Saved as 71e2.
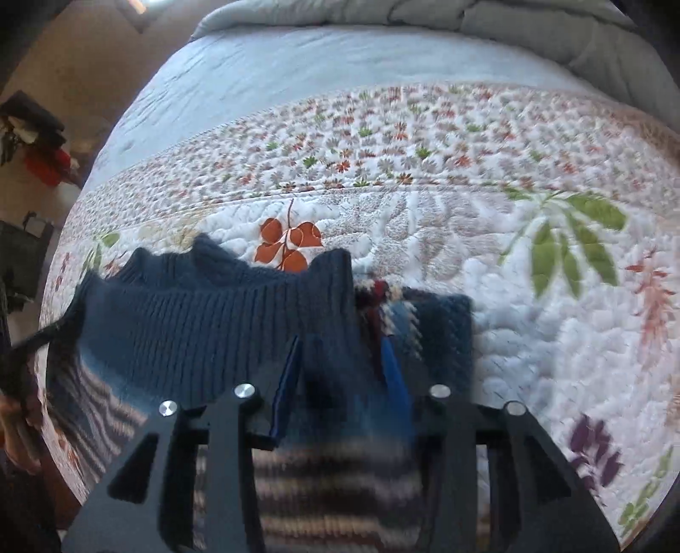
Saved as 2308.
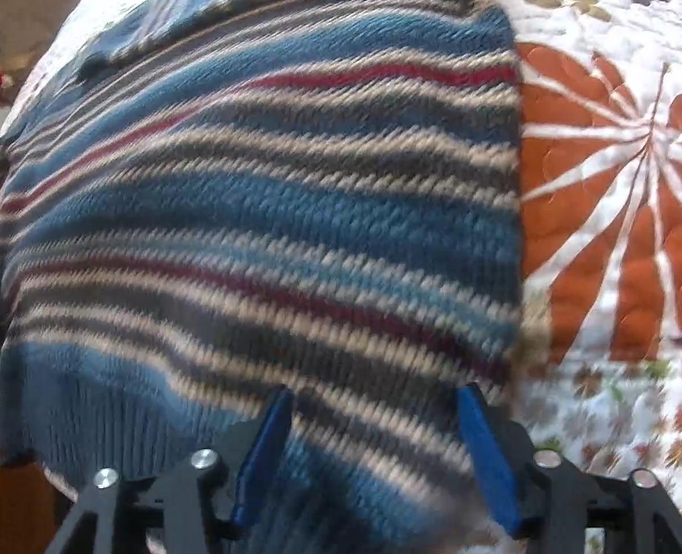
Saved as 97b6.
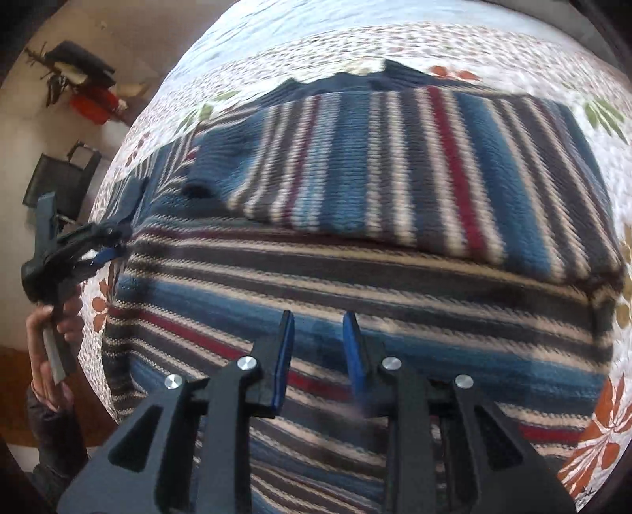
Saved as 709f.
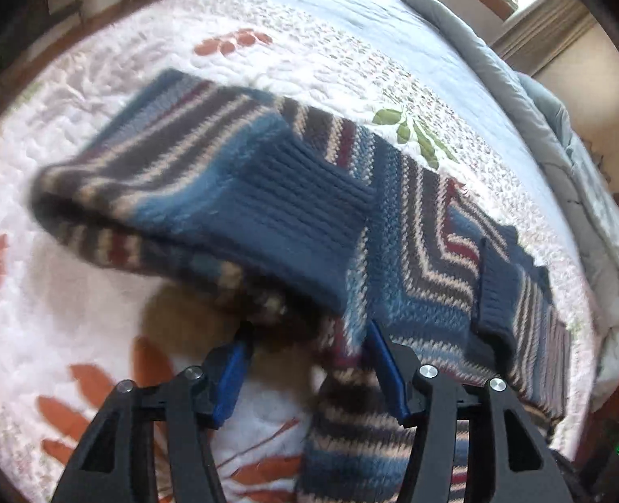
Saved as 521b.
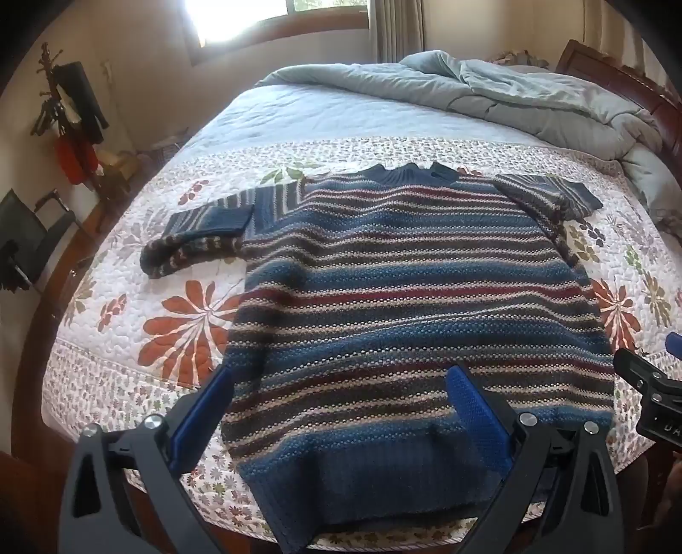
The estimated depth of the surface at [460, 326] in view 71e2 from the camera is 126 mm.
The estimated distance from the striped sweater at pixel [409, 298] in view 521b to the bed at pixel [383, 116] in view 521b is 736 mm.
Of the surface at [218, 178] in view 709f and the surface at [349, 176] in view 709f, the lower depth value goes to the surface at [218, 178] in view 709f.
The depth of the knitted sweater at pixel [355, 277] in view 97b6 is 139 mm.
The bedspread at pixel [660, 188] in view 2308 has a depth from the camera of 97 mm.
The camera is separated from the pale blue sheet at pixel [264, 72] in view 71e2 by 350 mm.
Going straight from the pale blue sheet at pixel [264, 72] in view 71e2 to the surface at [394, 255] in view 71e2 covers 440 mm.
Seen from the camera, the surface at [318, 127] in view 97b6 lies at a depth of 174 mm.
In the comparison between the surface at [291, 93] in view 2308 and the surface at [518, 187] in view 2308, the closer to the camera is the surface at [518, 187] in view 2308.
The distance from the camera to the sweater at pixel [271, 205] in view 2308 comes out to 131 mm.
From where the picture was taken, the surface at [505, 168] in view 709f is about 353 mm away.
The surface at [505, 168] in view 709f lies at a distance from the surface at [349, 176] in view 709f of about 425 mm.
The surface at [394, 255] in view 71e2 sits 169 mm from the camera.
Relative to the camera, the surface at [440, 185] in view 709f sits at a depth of 202 mm.
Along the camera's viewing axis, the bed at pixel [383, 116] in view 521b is 724 mm out.
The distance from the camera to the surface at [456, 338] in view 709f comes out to 134 mm.
